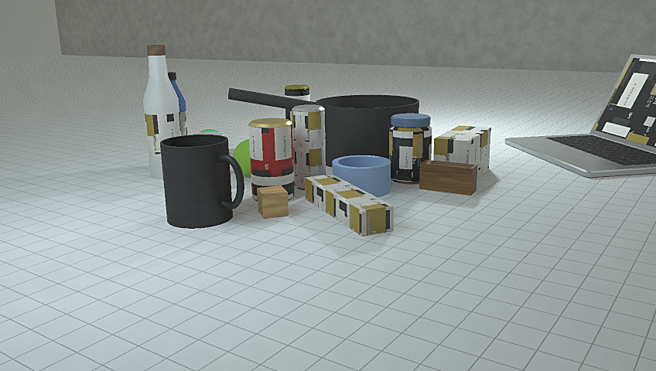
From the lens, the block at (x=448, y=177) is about 95.0 cm away.
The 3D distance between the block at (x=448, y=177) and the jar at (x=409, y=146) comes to 8.4 cm.
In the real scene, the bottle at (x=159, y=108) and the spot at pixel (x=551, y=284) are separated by 70.4 cm, point to point.
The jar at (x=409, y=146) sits 98.7 cm from the camera.
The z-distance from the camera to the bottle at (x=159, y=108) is 103.7 cm.
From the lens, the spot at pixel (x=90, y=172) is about 112.6 cm away.
